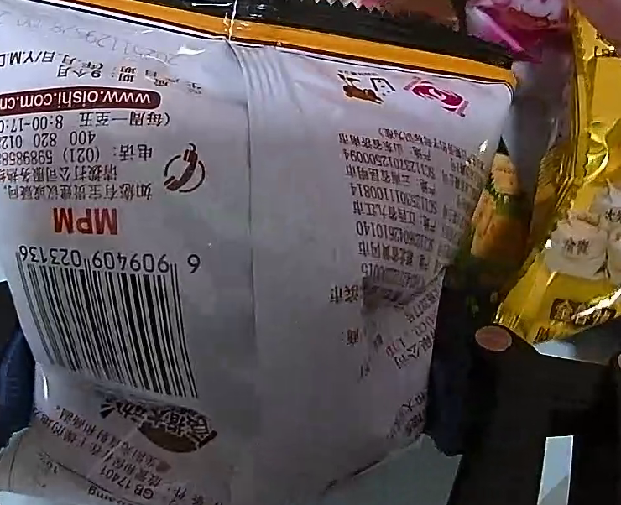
the surface at (423, 314) distance from lens: 8.6 cm
the surface at (266, 427) camera range: 7.8 cm
d(the surface at (548, 311), the surface at (423, 314)): 5.5 cm
the surface at (316, 148) or the surface at (548, 311) farther away: The surface at (548, 311)
the surface at (383, 96) camera distance: 7.7 cm
sensor-to-surface at (436, 394) distance: 8.6 cm
sensor-to-surface at (200, 354) distance: 7.3 cm
